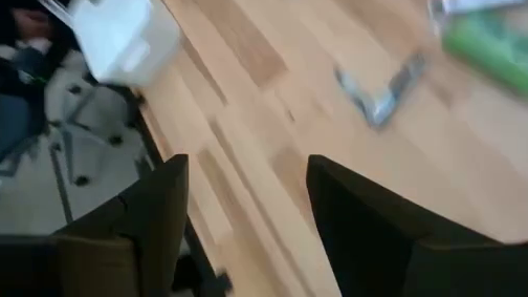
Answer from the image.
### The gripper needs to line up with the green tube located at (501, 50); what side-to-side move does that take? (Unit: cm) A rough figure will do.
22 centimetres to the right

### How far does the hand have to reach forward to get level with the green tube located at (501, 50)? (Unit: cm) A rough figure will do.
Around 17 centimetres

